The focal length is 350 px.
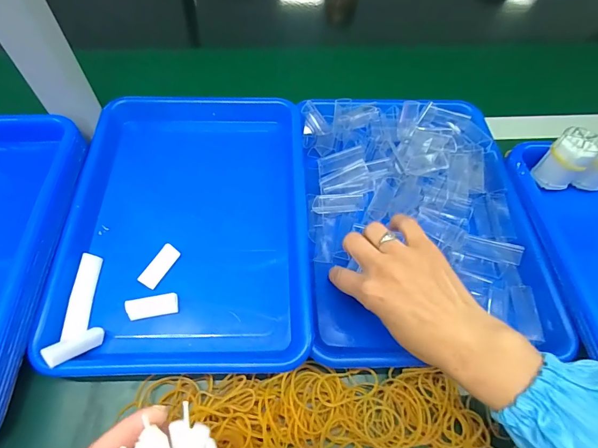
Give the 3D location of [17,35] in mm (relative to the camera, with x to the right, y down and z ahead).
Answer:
(-262, -176, 313)

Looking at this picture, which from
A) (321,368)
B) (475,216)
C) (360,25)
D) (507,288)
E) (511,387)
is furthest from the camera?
(360,25)

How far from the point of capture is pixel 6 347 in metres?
0.268

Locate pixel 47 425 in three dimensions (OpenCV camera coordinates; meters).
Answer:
(-0.220, 0.176, 0.296)

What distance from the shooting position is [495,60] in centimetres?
113.7

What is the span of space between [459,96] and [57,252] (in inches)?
45.57

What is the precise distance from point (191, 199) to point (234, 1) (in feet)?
6.139

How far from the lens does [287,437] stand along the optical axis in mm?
280

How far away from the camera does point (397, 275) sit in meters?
0.282

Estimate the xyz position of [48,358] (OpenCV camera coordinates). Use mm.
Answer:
(-209, 112, 281)

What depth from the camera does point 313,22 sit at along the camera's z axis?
6.757 ft

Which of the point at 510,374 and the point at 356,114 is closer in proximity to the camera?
the point at 510,374

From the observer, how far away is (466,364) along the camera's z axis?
25.2cm

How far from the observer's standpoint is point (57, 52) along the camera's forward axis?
13.68 inches

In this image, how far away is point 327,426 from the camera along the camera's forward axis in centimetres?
28.9

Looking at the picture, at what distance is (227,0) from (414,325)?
2.098 metres

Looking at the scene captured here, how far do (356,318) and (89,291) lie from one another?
0.867 feet

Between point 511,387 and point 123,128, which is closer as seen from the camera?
point 511,387

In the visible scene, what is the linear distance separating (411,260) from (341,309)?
10.0cm

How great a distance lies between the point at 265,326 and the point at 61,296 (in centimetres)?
19.5

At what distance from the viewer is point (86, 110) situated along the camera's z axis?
40.5 cm

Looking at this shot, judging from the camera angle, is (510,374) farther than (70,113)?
No

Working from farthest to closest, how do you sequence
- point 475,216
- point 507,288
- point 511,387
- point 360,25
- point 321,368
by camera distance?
point 360,25 → point 475,216 → point 507,288 → point 321,368 → point 511,387
